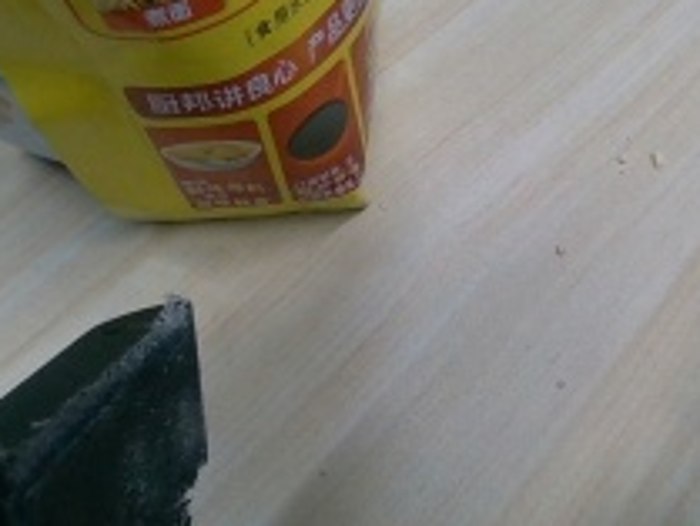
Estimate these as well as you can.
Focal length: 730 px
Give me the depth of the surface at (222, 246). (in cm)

15.1

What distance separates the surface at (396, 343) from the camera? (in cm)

13.6

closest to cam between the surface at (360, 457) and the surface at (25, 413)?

surface at (25, 413)

